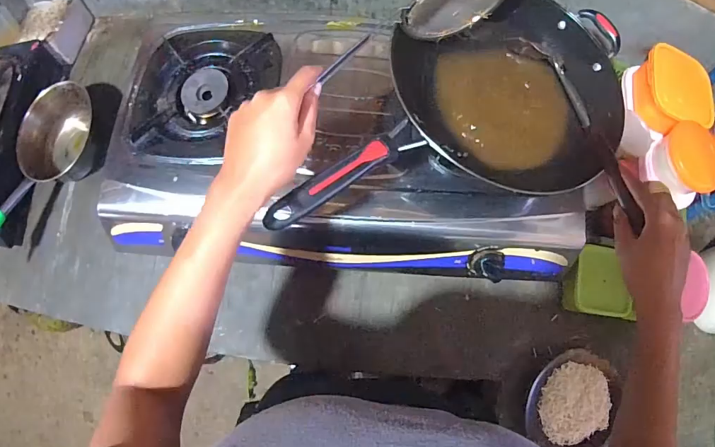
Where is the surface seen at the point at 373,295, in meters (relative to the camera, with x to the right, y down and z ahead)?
(0.024, 0.109, 0.655)

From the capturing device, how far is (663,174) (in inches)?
23.26

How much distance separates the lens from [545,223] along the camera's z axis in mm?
575

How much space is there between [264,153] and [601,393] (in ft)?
2.06

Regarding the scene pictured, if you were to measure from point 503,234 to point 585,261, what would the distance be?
15.0 centimetres

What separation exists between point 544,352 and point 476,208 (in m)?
0.27

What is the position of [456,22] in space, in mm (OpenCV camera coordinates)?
(124, -265, 516)

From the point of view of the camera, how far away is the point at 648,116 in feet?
2.01

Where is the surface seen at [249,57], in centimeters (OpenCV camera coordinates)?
(-16.3, -24.6, 60.1)

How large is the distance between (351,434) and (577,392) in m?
0.53

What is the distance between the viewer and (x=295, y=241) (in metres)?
0.58

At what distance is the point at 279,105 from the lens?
0.36m

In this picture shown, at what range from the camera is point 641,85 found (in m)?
0.62

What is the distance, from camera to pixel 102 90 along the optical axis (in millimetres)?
726

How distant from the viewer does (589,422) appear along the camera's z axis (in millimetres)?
582

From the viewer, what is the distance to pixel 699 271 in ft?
1.72
